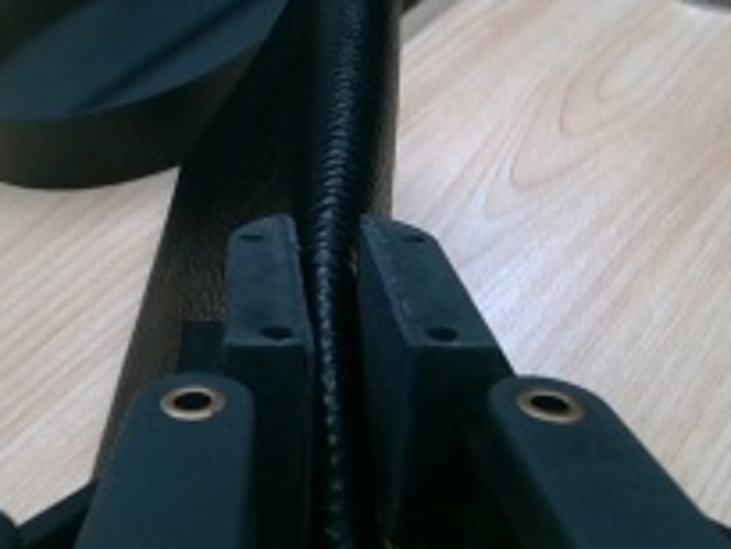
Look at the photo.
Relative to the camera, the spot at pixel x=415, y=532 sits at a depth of 8.3 centimeters.
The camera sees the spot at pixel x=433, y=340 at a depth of 8.1 centimeters.
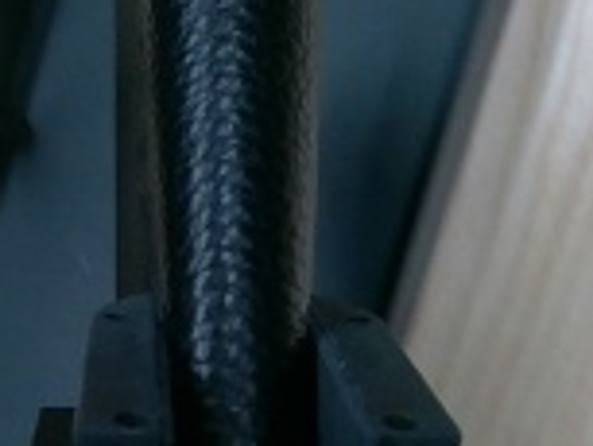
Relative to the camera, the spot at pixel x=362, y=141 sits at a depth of 23.6 centimeters.
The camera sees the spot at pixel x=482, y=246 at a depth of 22.3 centimeters.
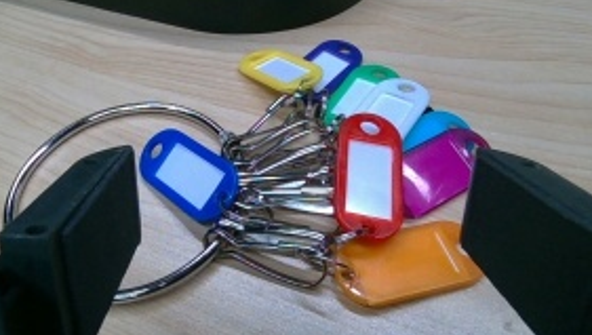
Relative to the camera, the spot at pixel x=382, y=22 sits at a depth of 23.3 centimeters.
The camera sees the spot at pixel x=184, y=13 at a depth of 22.2 centimeters.
